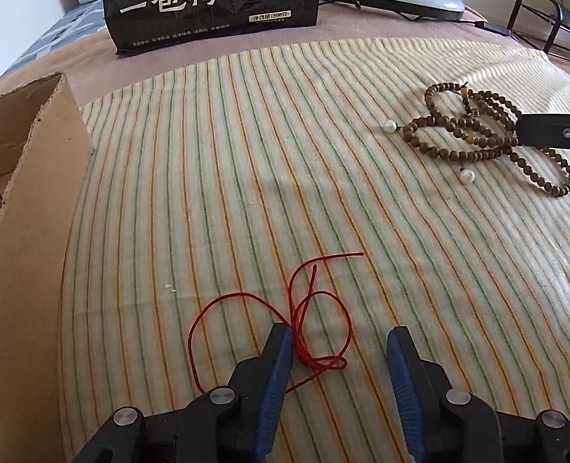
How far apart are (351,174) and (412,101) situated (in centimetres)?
9.7

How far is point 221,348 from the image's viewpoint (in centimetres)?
11.9

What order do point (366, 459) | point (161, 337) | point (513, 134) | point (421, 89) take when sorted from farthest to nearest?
point (421, 89) > point (513, 134) > point (161, 337) > point (366, 459)

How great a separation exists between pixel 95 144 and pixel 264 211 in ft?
0.47

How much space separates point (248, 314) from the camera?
127 millimetres

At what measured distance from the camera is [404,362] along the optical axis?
0.09 metres

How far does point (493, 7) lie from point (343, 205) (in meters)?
2.21

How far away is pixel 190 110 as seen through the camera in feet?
0.69

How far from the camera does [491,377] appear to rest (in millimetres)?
105

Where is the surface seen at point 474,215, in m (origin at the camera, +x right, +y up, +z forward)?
(0.100, 0.010, 0.154)

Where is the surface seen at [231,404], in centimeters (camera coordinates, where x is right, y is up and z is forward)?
(-1.5, -4.2, 7.2)

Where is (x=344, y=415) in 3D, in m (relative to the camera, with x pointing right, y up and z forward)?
(0.019, -0.066, 0.103)

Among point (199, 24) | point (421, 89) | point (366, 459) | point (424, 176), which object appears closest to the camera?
point (366, 459)

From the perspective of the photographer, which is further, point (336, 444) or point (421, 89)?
point (421, 89)

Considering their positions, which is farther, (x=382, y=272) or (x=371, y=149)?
(x=371, y=149)

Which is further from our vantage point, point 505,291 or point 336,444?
point 505,291

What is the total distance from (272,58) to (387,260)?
0.21 m

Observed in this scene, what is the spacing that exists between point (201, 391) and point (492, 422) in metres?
0.10

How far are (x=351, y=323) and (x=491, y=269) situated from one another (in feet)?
0.25

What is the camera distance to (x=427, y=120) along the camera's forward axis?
19.7cm

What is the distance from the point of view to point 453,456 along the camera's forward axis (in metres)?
0.06

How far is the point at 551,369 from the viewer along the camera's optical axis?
102mm

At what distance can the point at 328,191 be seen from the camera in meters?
0.16
